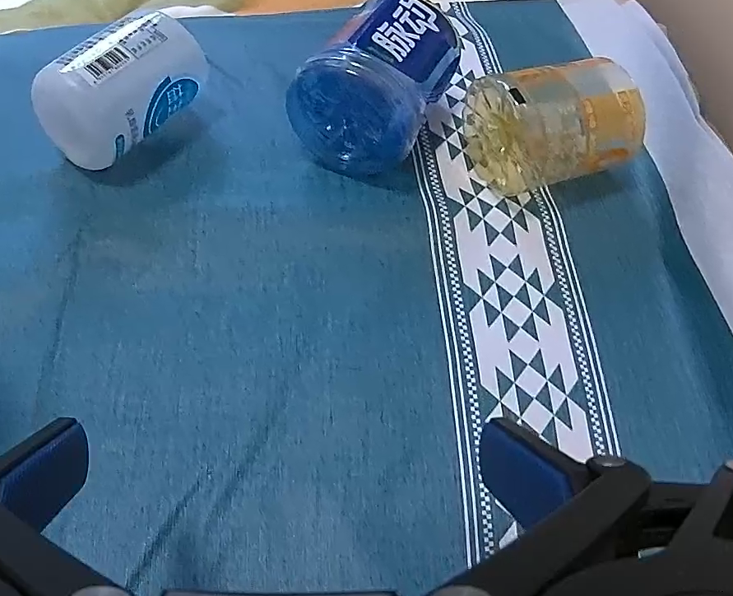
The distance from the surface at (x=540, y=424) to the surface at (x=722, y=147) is 0.16 m.
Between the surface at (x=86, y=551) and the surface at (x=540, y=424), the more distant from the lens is the surface at (x=540, y=424).
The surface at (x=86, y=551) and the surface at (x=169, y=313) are 0.11 m apart.
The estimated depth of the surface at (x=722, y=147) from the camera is 0.25 m.
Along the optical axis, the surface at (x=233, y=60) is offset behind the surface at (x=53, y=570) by 0.29 m.
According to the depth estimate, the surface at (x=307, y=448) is 0.23 m from the camera.
